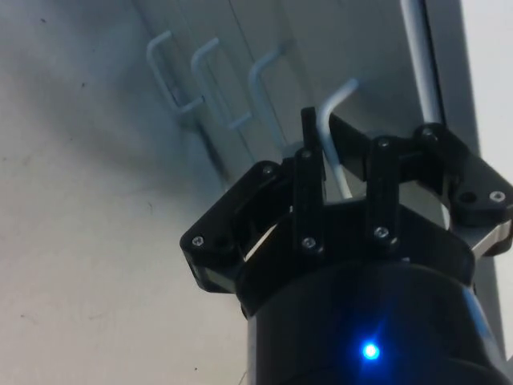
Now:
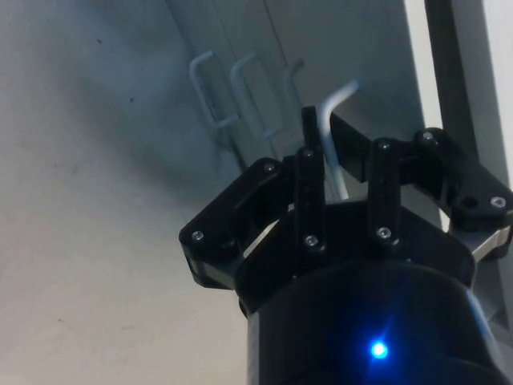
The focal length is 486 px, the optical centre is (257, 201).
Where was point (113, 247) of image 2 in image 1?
[73, 239]
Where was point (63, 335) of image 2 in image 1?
[27, 330]
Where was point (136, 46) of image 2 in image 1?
[86, 24]
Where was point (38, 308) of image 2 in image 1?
out of view
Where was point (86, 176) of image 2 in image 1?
[39, 168]
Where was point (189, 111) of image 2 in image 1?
[149, 92]
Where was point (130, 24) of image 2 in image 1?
[77, 0]
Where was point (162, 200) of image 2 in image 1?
[124, 187]
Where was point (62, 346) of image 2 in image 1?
[27, 341]
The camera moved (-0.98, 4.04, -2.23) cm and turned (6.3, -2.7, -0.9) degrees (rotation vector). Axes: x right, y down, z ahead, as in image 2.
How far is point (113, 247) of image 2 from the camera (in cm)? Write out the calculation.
In image 1: (73, 239)
Lens distortion: small
Without the rotation = (73, 239) rotated by (-6.3, 2.7, 0.9) degrees = (95, 290)
Disparity in y = 290 - 247 = 43 px
Pixels from centre = 290 - 201 = 89 px
Depth = (focal length · move down - pixels from centre · move ahead) / disparity = (486 · 4.04 - 89 · (-2.23)) / 43 = (1963.44 - (-198.47)) / 43 = 2161.91 / 43 = 50.3 cm
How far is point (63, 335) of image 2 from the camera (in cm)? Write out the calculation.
In image 1: (27, 330)
Lens distortion: small
Without the rotation = (27, 330) rotated by (-6.3, 2.7, 0.9) degrees = (44, 382)
Disparity in y = 382 - 335 = 47 px
Pixels from centre = 382 - 201 = 181 px
Depth = (focal length · move down - pixels from centre · move ahead) / disparity = (486 · 4.04 - 181 · (-2.23)) / 47 = (1963.44 - (-403.63)) / 47 = 2367.07 / 47 = 50.4 cm
